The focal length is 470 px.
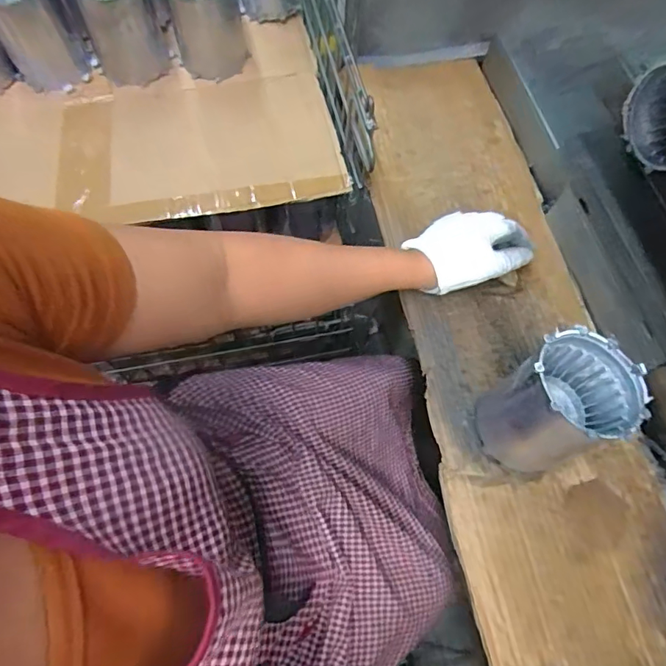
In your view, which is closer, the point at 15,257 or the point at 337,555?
the point at 15,257

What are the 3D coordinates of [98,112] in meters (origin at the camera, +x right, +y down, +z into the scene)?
(-0.309, -0.290, 0.629)

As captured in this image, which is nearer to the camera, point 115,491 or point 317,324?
point 115,491

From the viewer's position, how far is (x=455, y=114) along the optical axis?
62.5 cm

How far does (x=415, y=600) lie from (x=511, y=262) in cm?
42.1

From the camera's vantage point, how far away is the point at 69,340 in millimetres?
272

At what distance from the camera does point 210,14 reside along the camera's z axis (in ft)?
2.203

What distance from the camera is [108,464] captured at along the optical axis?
0.851 ft

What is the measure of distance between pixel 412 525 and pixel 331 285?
14.69 inches

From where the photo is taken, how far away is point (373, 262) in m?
0.461

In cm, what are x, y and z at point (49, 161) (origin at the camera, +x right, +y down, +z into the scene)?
(-37.3, -22.6, 63.1)

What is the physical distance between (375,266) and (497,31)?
0.492 meters

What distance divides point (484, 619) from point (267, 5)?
0.819m

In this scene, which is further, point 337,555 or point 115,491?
point 337,555

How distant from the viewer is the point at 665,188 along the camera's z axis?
0.446 meters

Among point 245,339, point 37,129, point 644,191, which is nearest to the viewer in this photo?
point 644,191

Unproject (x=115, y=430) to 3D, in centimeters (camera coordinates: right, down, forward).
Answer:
(-12.3, 5.5, 27.2)

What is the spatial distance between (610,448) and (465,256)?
243 millimetres

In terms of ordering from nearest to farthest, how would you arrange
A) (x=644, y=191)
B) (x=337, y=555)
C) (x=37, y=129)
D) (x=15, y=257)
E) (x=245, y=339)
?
(x=15, y=257), (x=644, y=191), (x=337, y=555), (x=37, y=129), (x=245, y=339)

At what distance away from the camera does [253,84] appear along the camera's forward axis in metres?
0.663

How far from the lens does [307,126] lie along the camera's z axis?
2.166ft

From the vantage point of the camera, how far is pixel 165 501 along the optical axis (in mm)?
286

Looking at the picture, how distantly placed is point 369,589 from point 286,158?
1.843 feet
